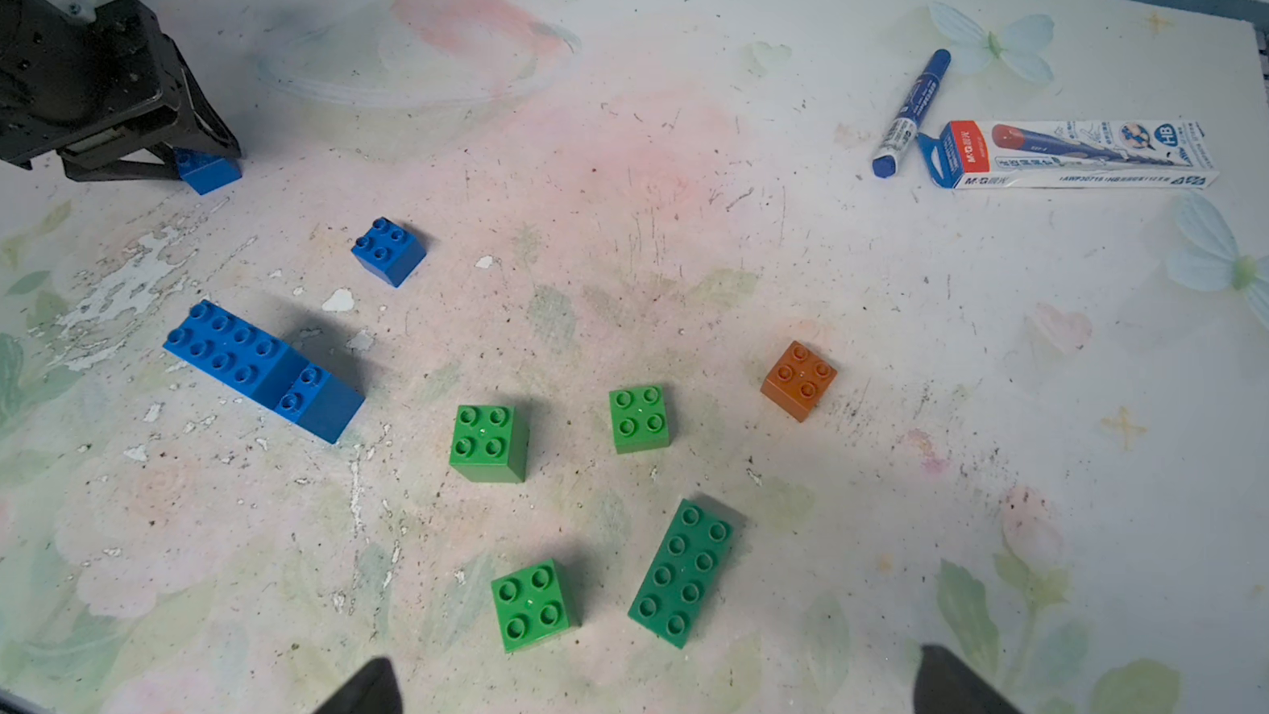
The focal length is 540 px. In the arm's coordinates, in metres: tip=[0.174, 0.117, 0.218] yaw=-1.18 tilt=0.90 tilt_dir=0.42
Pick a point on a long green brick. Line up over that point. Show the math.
Long green brick: at (676, 586)
Spot straight below the gripper: (660, 647)
Gap right in the picture: about 0.009 m
Gap up in the picture: about 0.027 m
Picture right, in the arm's axes = (cos(yaw), sin(yaw)) = (cos(-1.18), sin(-1.18)) = (0.381, -0.925)
Picture up, in the arm's axes = (-sin(yaw), cos(yaw)) = (0.925, 0.381)
Move = gap right * picture right + gap up * picture up = 0.009 * (0.381, -0.925) + 0.027 * (0.925, 0.381) = (0.028, 0.002) m
Goal = tip + move = (0.174, 0.117) + (0.028, 0.002) = (0.202, 0.119) m
Distance to move = sqrt(0.028^2 + 0.002^2) = 0.028 m
Already lined up (within 0.02 m)? 0.028 >= 0.02, so no
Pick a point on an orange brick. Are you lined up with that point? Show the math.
Orange brick: at (800, 378)
Spot straight below the gripper: (660, 647)
Gap right in the picture: about 0.083 m
Gap up in the picture: about 0.133 m
Picture right, in the arm's axes = (cos(yaw), sin(yaw)) = (cos(-1.18), sin(-1.18)) = (0.381, -0.925)
Picture up, in the arm's axes = (-sin(yaw), cos(yaw)) = (0.925, 0.381)
Move = gap right * picture right + gap up * picture up = 0.083 * (0.381, -0.925) + 0.133 * (0.925, 0.381) = (0.155, -0.026) m
Goal = tip + move = (0.174, 0.117) + (0.155, -0.026) = (0.329, 0.091) m
Distance to move = sqrt(0.155^2 + (-0.026)^2) = 0.157 m
Lined up (within 0.02 m)? 0.157 >= 0.02, so no
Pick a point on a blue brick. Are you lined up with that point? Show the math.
Blue brick: at (387, 247)
Spot straight below the gripper: (660, 647)
Gap right in the picture: about -0.181 m
Gap up in the picture: about 0.220 m
Picture right, in the arm's axes = (cos(yaw), sin(yaw)) = (cos(-1.18), sin(-1.18)) = (0.381, -0.925)
Picture up, in the arm's axes = (-sin(yaw), cos(yaw)) = (0.925, 0.381)
Move = gap right * picture right + gap up * picture up = -0.181 * (0.381, -0.925) + 0.220 * (0.925, 0.381) = (0.135, 0.251) m
Goal = tip + move = (0.174, 0.117) + (0.135, 0.251) = (0.309, 0.368) m
Distance to move = sqrt(0.135^2 + 0.251^2) = 0.285 m
Lined up (within 0.02 m)? 0.285 >= 0.02, so no
